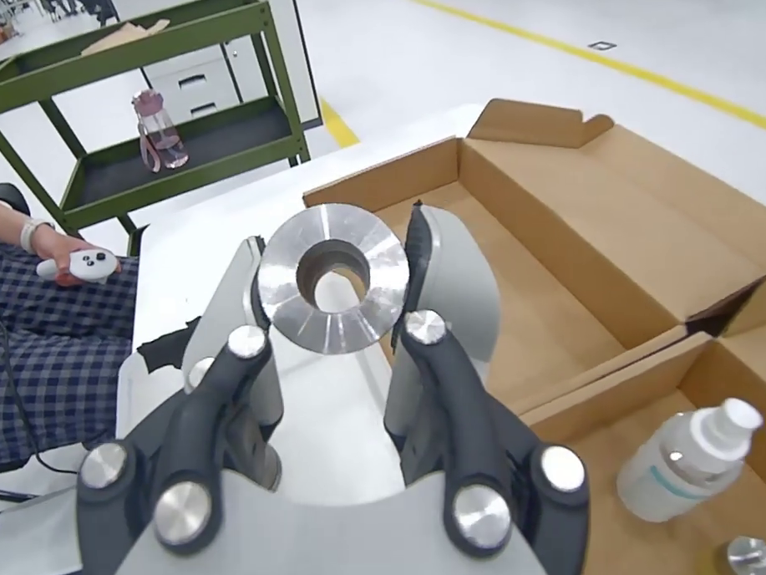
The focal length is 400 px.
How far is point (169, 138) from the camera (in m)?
1.11
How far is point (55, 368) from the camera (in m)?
0.53
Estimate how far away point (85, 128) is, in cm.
262.5
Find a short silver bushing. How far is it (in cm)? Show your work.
Position in the image: (377, 247)
Opposite edges: (257, 279), (408, 279)
Size in pixels = 408 - 257 = 151 px
Actual size ≈ 3.9 cm
Depth = focal length · actual size / size in pixels = 400 · 3.9 / 151 = 10.3 cm
